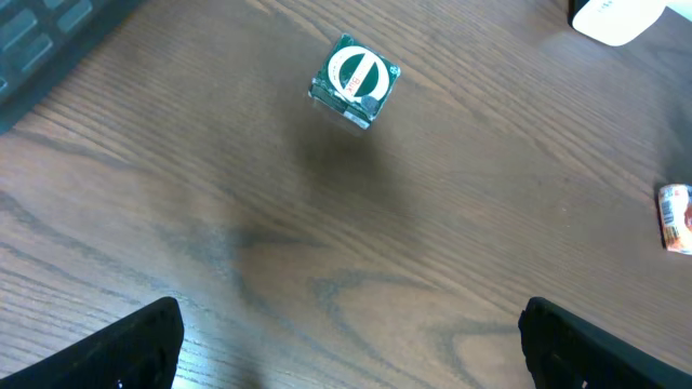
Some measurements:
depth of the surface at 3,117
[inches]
9 in
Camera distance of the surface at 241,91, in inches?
12 in
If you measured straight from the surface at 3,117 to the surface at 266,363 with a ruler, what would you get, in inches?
10 in
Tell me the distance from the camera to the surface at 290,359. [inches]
10 in
